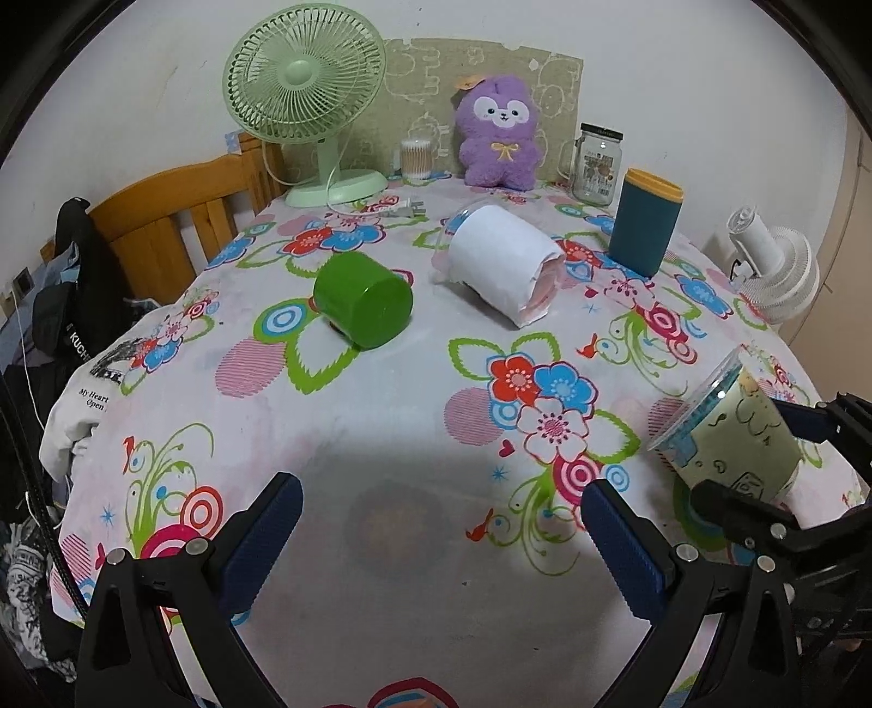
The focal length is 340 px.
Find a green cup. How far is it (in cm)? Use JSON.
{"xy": [364, 298], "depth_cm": 18.6}
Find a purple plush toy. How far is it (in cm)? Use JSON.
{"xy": [497, 116], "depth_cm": 40.9}
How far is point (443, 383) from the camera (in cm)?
19.8
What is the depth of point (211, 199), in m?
0.496
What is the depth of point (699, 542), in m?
0.122
